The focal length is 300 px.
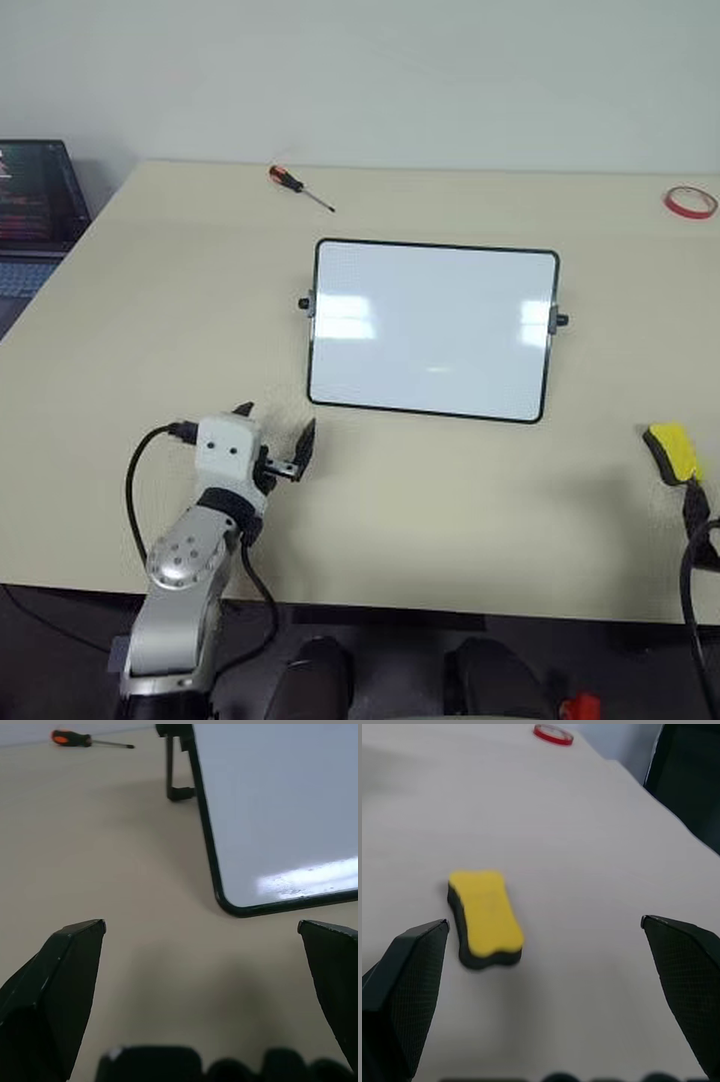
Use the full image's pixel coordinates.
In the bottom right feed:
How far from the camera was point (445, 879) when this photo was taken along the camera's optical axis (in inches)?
8.13

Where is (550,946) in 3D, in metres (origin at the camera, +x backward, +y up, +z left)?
(-0.189, -0.028, -0.006)

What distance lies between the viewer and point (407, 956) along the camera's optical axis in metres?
0.07

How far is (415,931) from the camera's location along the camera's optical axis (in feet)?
0.28

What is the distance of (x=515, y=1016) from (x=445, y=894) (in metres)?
0.09

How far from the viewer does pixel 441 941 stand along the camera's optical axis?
0.307 feet

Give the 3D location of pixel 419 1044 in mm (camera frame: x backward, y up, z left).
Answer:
(-71, -36, 30)

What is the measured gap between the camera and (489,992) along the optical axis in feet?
0.51

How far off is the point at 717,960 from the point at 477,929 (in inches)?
4.68

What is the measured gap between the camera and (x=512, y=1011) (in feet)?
0.50

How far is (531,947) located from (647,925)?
0.09 m

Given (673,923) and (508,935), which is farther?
(508,935)

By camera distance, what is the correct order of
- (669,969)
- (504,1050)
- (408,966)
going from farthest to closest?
(504,1050) > (669,969) > (408,966)

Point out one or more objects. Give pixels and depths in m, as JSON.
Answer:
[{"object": "eraser", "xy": [485, 916], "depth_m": 0.171}]

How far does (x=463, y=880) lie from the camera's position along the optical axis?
18.6 cm

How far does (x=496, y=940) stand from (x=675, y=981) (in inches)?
3.86

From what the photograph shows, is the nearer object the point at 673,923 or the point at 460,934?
the point at 673,923

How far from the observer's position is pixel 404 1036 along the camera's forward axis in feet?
0.20
